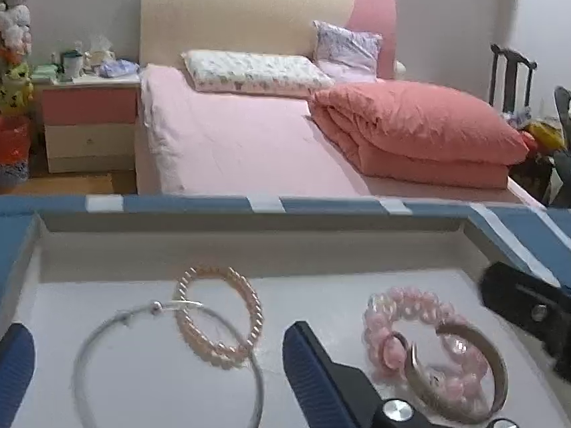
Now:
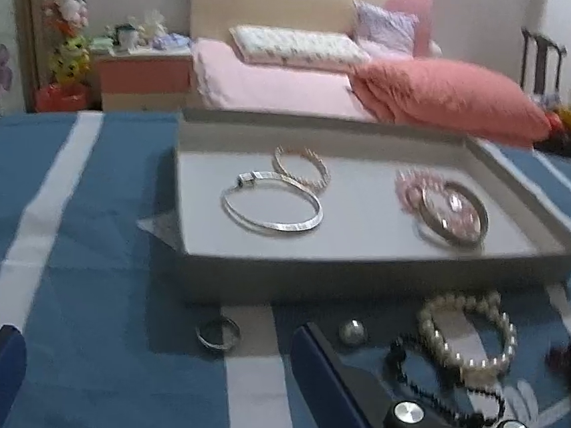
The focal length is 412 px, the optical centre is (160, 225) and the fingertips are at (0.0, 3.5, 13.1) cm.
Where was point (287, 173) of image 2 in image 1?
[194, 323]
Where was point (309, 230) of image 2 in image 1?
out of view
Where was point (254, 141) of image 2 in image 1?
[152, 257]
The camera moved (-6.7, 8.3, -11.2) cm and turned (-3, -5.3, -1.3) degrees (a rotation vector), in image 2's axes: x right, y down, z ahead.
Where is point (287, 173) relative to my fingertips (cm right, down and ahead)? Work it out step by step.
In image 1: (194, 323)
Lens distortion: small
With the camera's turn undone = (194, 323) rotated by (3, 5.3, 1.3) degrees = (230, 303)
Disparity in y = 303 - 173 = 130 px
Pixels from centre = 303 - 225 = 78 px
Depth = (focal length · move down - pixels from centre · move ahead) / disparity = (412 · 8.3 - 78 · (-11.2)) / 130 = (3419.6 - (-873.6)) / 130 = 4293.2 / 130 = 33.0 cm
Right of the camera ≈ 10.6 cm
Down from the camera ≈ -4.4 cm
Offset = (right, down, depth) - fingertips = (10.6, -4.4, 33.0) - (0.0, 3.5, 13.1) = (10.6, -7.9, 19.9) cm
Between the fingers? no
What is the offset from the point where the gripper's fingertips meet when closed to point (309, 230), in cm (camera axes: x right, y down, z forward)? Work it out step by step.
In image 1: out of view, so can't triangulate
Depth by eye ≈ 26.7 cm
Right of the camera ≈ 10.2 cm
Down from the camera ≈ 0.3 cm
Offset = (right, down, depth) - fingertips = (10.2, 0.3, 26.7) - (0.0, 3.5, 13.1) = (10.2, -3.2, 13.6) cm
Between the fingers? no
